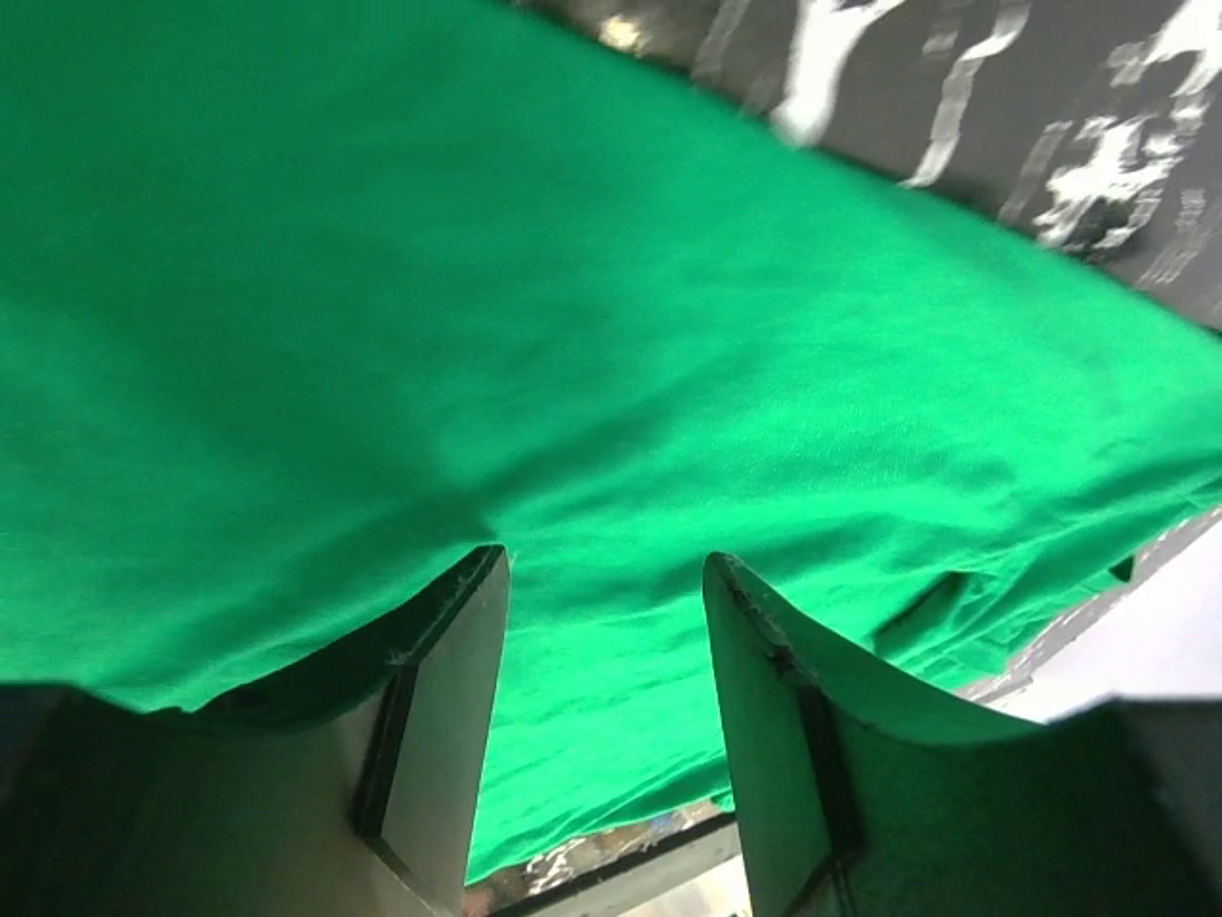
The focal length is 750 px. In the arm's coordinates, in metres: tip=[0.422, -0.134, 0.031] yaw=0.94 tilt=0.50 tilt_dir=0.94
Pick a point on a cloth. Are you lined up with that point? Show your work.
Cloth: at (384, 287)
Spot straight below the gripper: (561, 493)
Offset right in the picture ≈ -0.025 m
Offset up in the picture ≈ 0.060 m
Picture right, in the arm's axes = (cos(yaw), sin(yaw)) = (cos(0.94), sin(0.94)) = (0.590, 0.808)
Picture up, in the arm's axes = (-sin(yaw), cos(yaw)) = (-0.808, 0.590)
Move = offset right · picture right + offset up · picture up = -0.025 · (0.590, 0.808) + 0.060 · (-0.808, 0.590) = (-0.063, 0.015) m
New position = tip + move = (0.422, -0.134) + (-0.063, 0.015) = (0.359, -0.119) m
Distance to move = √((-0.063)² + 0.015²) = 0.065 m
Lined up (within 0.02 m)? 0.065 ≥ 0.02, so no
